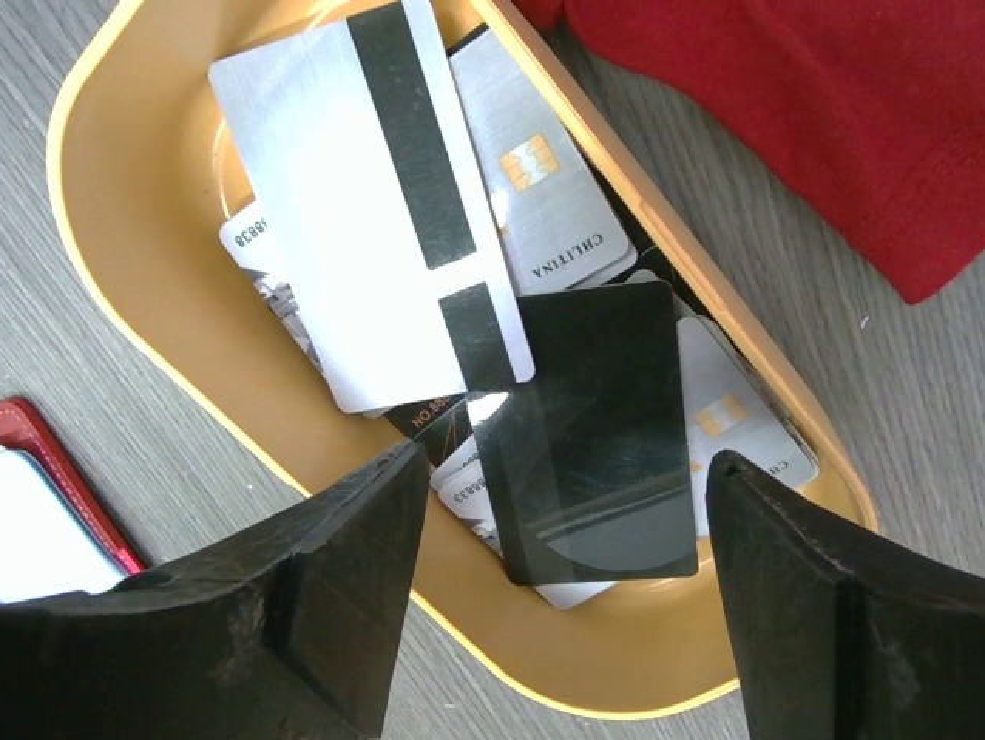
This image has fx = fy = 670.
Prompt: With the camera turned upside down around its lens axis, which side of the tucked VIP card seen at (x=341, y=107) would the VIP credit card seen at (x=559, y=227) be on, left or right?
Response: Left.

Prompt: If you edit the photo so the VIP credit card seen at (x=559, y=227) and the tucked VIP card seen at (x=341, y=107) trade places, would the VIP credit card seen at (x=559, y=227) then be on the right or left of the tucked VIP card seen at (x=341, y=107)?
Response: Left.

Prompt: Moving the red card holder seen at (x=5, y=424) which way, left or right, would make it less off-centre in the picture?
Response: Right.

Prompt: If this photo were rotated 90 degrees clockwise, would the red card holder seen at (x=5, y=424) end up nearer the bottom or top?
Response: Top.

